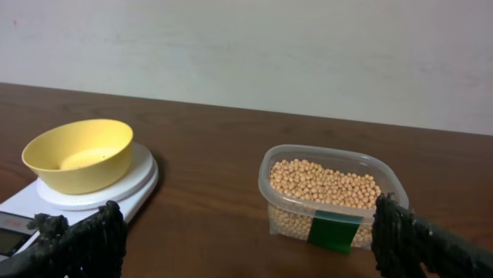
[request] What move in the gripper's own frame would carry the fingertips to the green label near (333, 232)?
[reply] 9.3 cm to the right, 12.8 cm down and 12.6 cm forward in the gripper frame.
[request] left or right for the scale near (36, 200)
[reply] It's left for the scale near (36, 200).
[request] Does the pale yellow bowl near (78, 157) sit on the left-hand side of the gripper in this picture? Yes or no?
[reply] yes
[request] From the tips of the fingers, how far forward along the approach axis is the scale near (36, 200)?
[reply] Roughly 16.9 cm.
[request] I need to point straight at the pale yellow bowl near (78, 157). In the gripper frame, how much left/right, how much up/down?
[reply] Aligning the claw with the pale yellow bowl near (78, 157) in the tool frame takes 23.1 cm to the left and 9.6 cm down.
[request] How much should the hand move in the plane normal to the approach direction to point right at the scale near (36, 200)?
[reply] To center the scale near (36, 200) on the tool axis, the gripper moves 25.5 cm to the left and 12.4 cm down.
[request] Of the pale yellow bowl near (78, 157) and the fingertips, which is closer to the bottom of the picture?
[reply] The fingertips are nearer the bottom of the picture than the pale yellow bowl near (78, 157).
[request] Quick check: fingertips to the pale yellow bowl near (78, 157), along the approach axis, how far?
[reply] Roughly 22.7 cm.
